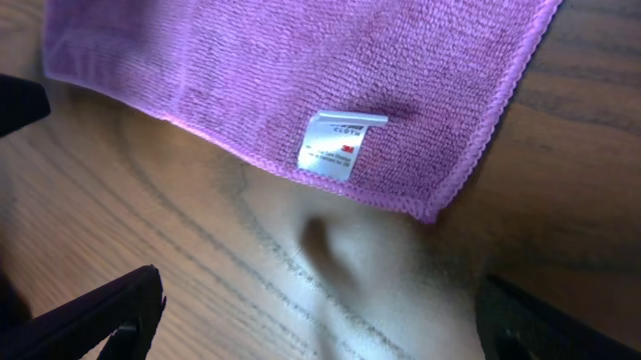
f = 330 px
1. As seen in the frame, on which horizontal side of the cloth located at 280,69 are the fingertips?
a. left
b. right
b
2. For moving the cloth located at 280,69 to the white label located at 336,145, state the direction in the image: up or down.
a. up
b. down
b
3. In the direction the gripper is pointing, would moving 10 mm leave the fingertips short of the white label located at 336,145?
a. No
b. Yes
b
